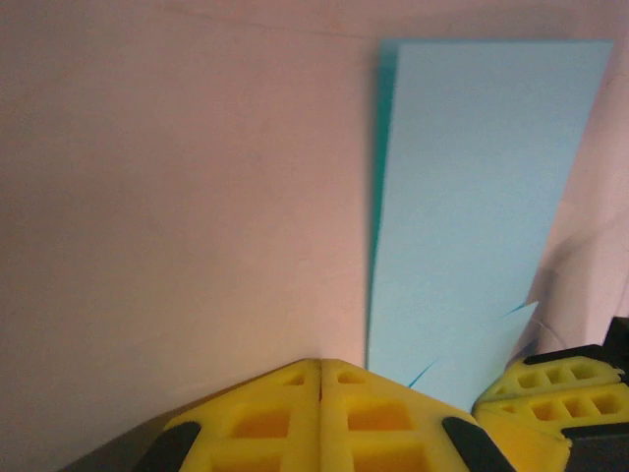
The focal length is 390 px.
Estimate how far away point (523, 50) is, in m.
0.110
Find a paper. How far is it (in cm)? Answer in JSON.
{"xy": [489, 115], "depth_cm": 10.9}
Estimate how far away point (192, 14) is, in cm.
5.2
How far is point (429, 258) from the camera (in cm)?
11.2
